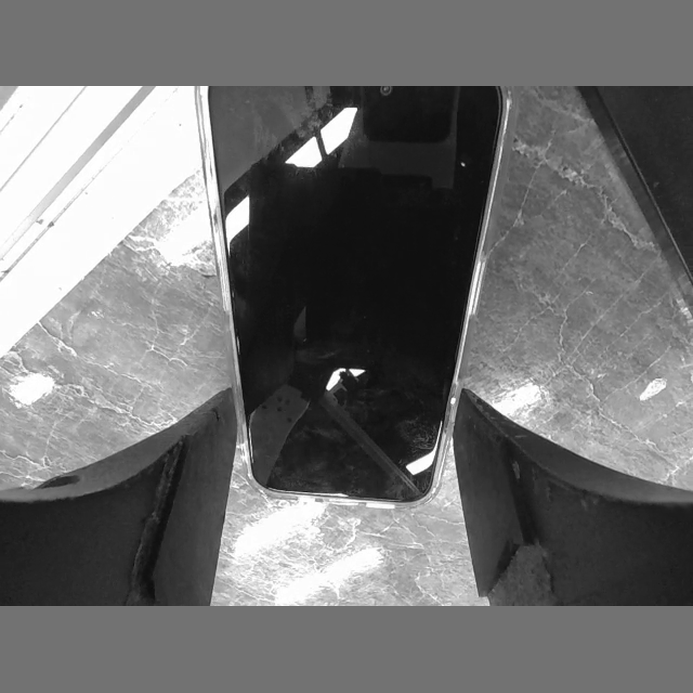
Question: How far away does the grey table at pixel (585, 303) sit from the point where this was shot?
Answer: 5.2 inches

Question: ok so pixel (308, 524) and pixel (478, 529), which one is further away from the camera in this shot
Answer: pixel (308, 524)

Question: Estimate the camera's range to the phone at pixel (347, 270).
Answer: 4.7 inches

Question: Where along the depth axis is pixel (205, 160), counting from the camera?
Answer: 4.3 inches

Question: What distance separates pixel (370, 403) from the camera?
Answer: 5.6 inches

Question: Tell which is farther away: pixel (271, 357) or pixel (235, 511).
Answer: pixel (235, 511)

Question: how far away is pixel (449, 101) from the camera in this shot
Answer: 3.9 inches

